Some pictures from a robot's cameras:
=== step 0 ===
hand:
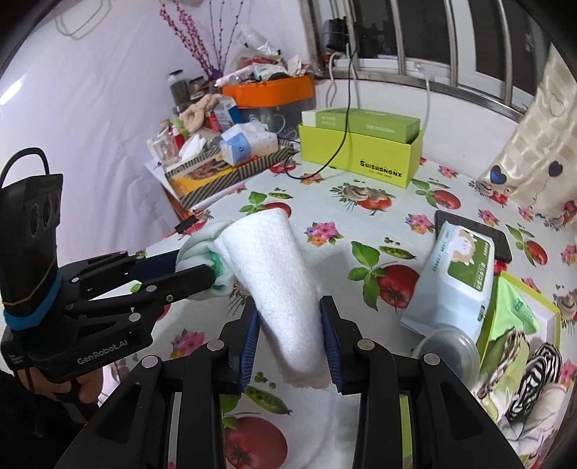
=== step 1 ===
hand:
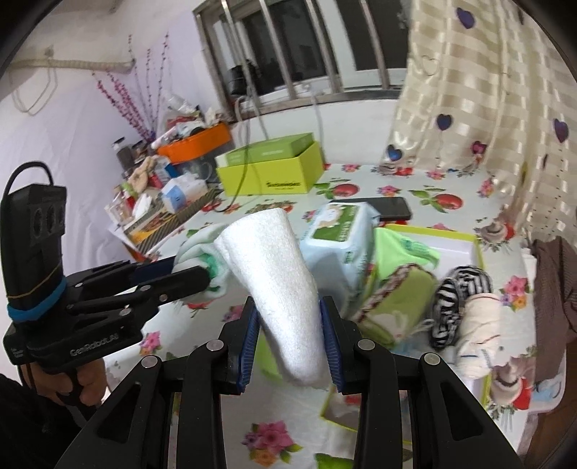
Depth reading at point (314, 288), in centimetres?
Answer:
12
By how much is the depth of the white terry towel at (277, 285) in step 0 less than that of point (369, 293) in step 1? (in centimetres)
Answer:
13
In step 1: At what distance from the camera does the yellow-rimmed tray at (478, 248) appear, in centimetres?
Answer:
23
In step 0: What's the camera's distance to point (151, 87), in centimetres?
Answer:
69
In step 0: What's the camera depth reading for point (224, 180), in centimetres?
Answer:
48
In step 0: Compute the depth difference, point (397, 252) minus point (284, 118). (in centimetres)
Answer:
-31
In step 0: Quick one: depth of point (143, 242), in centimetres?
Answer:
105
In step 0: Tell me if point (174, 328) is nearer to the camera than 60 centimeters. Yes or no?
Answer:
Yes.
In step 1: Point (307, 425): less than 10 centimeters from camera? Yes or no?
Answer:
No.
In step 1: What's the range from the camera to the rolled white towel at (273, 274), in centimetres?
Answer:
11
